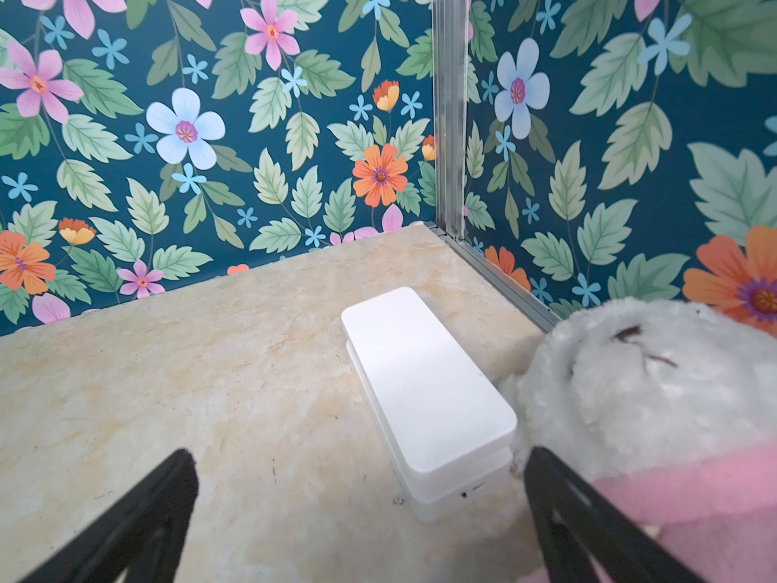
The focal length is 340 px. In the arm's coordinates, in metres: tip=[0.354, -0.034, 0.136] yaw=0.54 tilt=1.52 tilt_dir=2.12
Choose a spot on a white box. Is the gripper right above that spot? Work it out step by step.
White box: at (428, 393)
Spot straight below the gripper: below the picture
Offset right in the picture: about 0.034 m
Offset up in the picture: about 0.092 m
Picture right, in the arm's axes = (cos(yaw), sin(yaw)) = (cos(0.54), sin(0.54)) = (0.858, 0.514)
Picture up, in the arm's axes = (-sin(yaw), cos(yaw)) = (-0.514, 0.858)
Move = offset right * picture right + offset up * picture up = 0.034 * (0.858, 0.514) + 0.092 * (-0.514, 0.858) = (-0.018, 0.096) m
Goal = tip + move = (0.354, -0.034) + (-0.018, 0.096) = (0.336, 0.062) m
Distance to move = sqrt((-0.018)^2 + 0.096^2) = 0.098 m
Lined up (within 0.02 m)? 0.098 >= 0.02, so no
